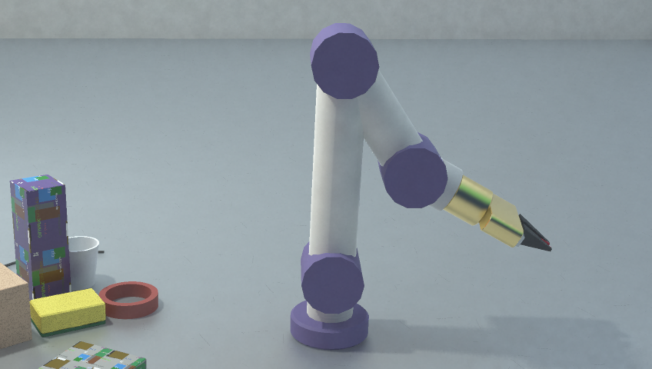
Q1. I want to know how far the box at pixel [41, 234] is from the camera.
A1. 1.44 metres

Q2. camera to point [568, 349] distance pls
A2. 1.41 metres

Q3. How far off is the sponge at pixel [67, 312] from whoever took this picture?
A3. 1.39 metres

Q4. Distance of the cup at pixel [83, 261] relative to point [232, 266]?
A4. 0.28 metres

Q5. I want the one farther from the camera, point [547, 176] or the cup at pixel [83, 261].
A5. point [547, 176]

Q6. For this image, is the camera closer to point [395, 165] or not, when compared with point [537, 173]? Return a boolean.
A6. true

Q7. is the camera less than 1.8 metres away from point [80, 302]
Return a boolean.
A7. true

Q8. Between the sponge at pixel [67, 312] and the box at pixel [41, 234], what's the distance?
A8. 0.14 metres

